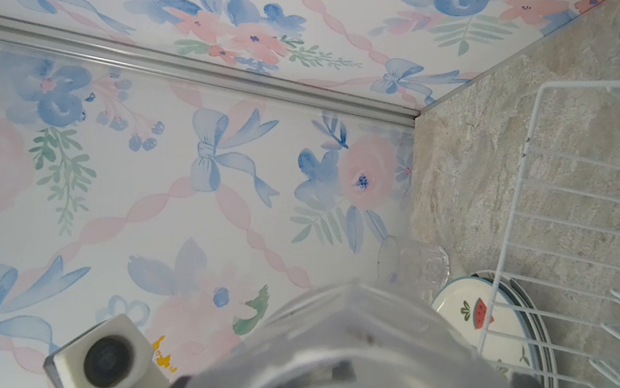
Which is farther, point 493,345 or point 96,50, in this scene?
point 96,50

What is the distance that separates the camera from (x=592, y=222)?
0.362 metres

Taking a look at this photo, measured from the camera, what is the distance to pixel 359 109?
30.97 inches

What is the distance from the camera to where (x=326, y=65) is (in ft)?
2.184

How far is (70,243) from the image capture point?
0.672 m

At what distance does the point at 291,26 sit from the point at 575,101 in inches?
14.94

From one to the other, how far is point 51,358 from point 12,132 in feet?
1.994

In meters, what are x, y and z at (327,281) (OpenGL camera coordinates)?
(0.036, -0.153, -0.764)

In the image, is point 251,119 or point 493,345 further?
point 251,119

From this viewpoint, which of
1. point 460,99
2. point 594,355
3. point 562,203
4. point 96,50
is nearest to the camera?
point 594,355

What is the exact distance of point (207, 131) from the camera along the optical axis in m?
0.741

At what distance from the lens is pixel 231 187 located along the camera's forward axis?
74.0 centimetres

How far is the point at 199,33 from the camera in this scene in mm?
626

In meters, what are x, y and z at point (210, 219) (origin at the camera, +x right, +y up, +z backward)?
(-0.171, -0.039, -0.726)

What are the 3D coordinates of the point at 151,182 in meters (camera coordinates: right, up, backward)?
(-0.265, 0.021, -0.710)

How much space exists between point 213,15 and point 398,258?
1.650ft

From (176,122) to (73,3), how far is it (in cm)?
21.6

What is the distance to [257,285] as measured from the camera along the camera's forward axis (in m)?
0.732

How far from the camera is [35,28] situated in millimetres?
674

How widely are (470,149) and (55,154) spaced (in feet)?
2.146

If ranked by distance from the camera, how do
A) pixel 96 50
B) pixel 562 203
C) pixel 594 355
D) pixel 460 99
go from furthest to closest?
pixel 96 50 → pixel 460 99 → pixel 562 203 → pixel 594 355

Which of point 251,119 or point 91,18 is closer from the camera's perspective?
point 91,18

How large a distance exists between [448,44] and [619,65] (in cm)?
23.2
